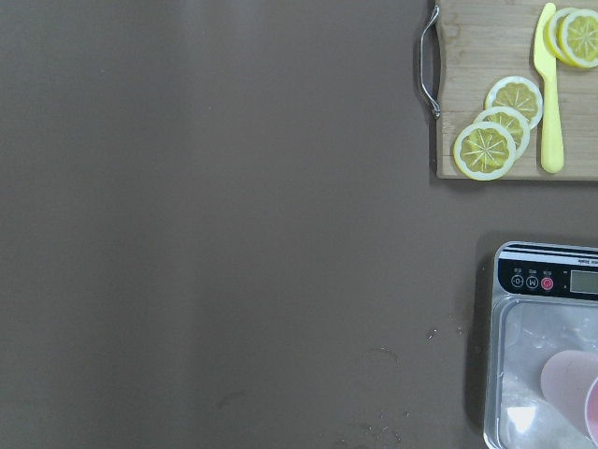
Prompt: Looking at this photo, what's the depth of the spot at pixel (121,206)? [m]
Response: Around 0.442 m.

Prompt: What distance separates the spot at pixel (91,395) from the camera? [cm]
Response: 43.2 cm or so.

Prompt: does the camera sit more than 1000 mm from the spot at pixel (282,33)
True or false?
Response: False.

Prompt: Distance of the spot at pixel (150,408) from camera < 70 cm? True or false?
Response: True.

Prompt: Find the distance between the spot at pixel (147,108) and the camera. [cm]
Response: 44.7 cm, roughly.

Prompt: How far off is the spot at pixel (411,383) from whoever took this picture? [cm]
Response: 43.7 cm, roughly.

